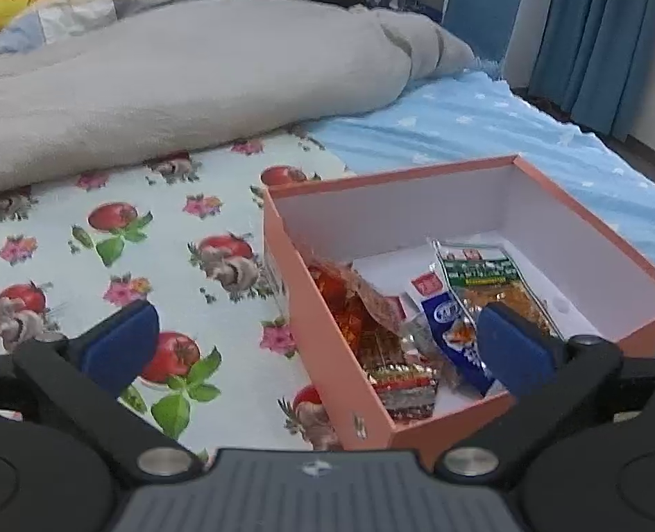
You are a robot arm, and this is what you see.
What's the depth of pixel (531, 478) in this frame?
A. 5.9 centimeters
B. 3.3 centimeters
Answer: A
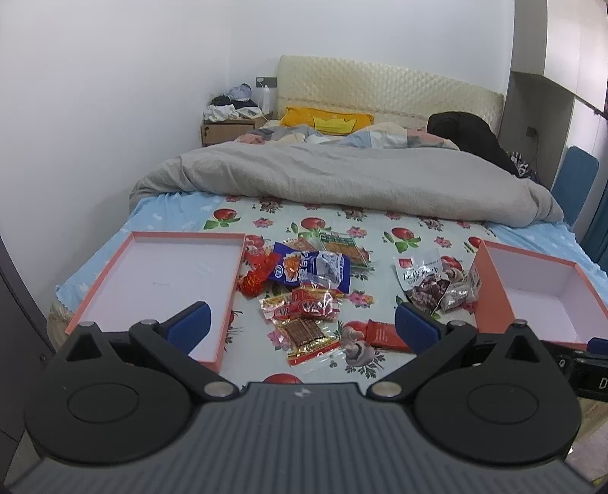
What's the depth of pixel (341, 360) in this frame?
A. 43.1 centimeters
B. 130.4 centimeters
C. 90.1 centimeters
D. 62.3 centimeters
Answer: A
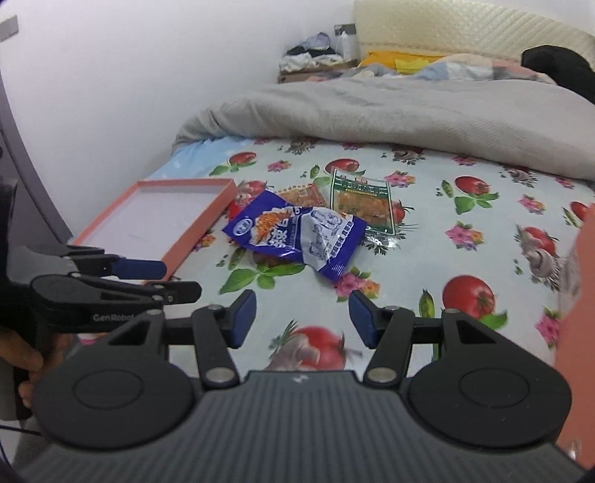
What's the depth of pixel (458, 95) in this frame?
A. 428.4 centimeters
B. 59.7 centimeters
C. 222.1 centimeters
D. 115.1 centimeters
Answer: B
